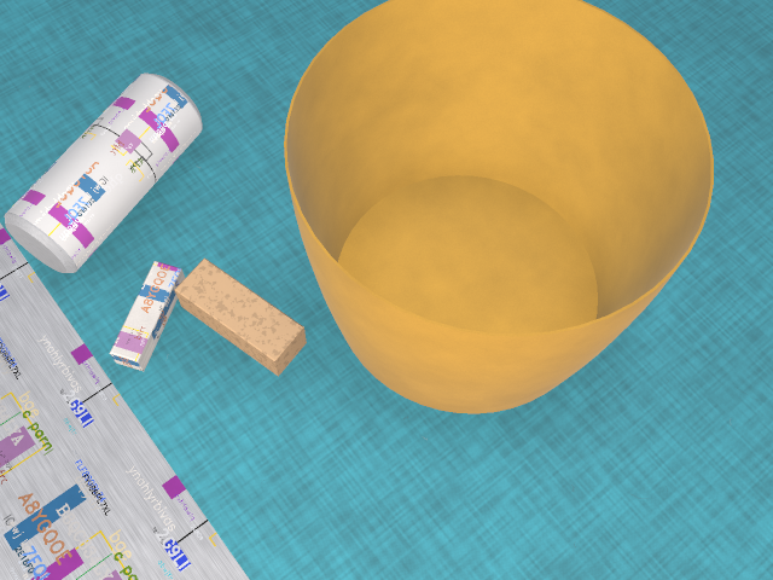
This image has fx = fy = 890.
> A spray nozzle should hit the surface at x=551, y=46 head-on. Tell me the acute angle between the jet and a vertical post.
around 86°
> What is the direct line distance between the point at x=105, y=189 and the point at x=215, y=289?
around 4 inches
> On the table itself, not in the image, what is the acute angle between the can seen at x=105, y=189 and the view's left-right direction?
around 58°
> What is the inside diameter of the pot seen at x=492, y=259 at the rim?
around 8 inches
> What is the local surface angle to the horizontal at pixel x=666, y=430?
around 0°
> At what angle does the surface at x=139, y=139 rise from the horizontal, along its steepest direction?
around 35°
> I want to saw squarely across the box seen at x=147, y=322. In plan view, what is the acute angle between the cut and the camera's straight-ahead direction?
around 73°
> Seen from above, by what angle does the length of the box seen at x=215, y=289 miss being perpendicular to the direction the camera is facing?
around 36°
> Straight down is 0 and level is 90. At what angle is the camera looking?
around 27°
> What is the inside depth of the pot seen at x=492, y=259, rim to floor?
around 6 inches
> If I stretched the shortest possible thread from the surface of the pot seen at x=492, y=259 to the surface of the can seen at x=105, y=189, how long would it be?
around 4 inches
